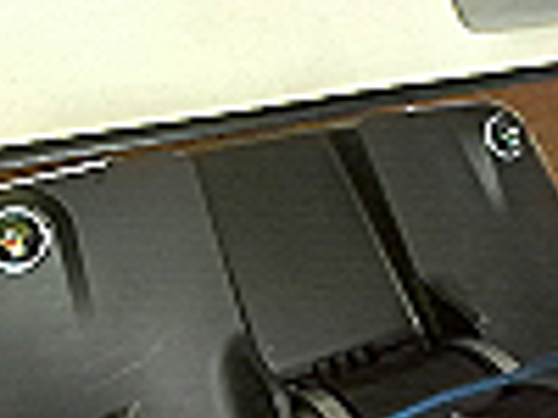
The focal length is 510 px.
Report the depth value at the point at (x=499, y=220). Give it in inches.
23.3 in

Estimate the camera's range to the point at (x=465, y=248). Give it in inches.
22.1 in

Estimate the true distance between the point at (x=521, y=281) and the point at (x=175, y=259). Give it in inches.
14.6 in

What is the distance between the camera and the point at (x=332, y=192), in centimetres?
56.7 cm

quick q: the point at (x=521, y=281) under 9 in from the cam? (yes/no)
No

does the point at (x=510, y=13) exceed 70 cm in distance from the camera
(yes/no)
Yes

